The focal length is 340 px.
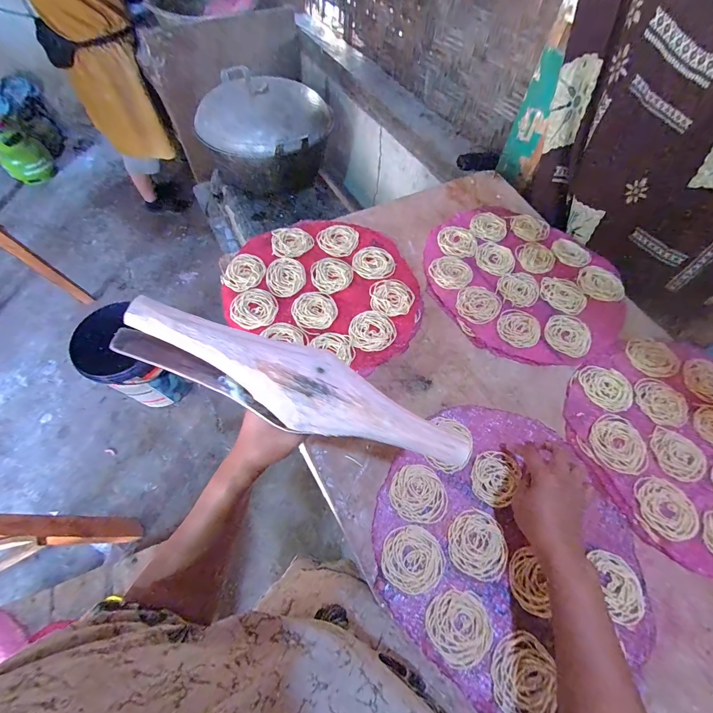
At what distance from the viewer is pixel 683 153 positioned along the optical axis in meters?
0.52

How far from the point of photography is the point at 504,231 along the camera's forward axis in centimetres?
69.1

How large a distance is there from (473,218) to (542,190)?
6.53 inches

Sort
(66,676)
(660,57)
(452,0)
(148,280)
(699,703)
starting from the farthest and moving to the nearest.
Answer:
(148,280) → (452,0) → (660,57) → (699,703) → (66,676)

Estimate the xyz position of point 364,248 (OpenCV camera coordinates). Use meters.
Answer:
(0.015, -0.205, 0.655)

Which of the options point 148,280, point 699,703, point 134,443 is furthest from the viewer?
point 148,280

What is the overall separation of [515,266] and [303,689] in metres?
0.67

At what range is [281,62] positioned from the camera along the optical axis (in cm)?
155.7

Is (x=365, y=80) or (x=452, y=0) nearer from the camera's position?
(x=452, y=0)

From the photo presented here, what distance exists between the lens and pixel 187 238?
228.7cm

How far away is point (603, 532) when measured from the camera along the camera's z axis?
455 millimetres

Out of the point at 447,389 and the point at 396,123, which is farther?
the point at 396,123

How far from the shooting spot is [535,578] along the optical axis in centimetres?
42.6

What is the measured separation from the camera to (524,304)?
61.3cm

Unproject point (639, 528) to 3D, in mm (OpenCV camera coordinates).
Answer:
(374, 227, 455)

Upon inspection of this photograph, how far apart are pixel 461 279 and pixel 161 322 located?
509 mm

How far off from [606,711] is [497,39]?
1.21 metres

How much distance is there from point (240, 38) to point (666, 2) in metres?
1.54

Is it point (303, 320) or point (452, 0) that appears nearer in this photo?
point (303, 320)

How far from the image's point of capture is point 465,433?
50.5 cm

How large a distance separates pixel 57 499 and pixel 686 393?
1.92 m

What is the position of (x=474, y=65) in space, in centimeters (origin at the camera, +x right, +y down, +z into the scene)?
(31.5, -78.1, 92.2)

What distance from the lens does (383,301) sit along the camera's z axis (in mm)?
598
